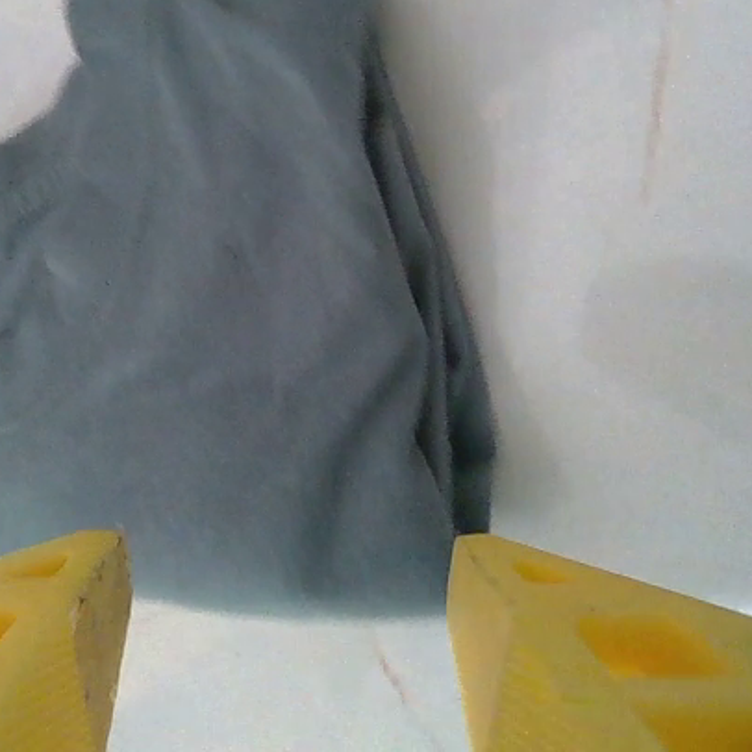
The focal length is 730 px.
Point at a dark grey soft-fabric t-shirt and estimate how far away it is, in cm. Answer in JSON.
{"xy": [178, 325], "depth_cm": 18.4}
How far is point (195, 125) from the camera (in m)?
0.176
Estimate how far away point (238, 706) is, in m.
0.239
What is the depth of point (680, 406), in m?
0.146
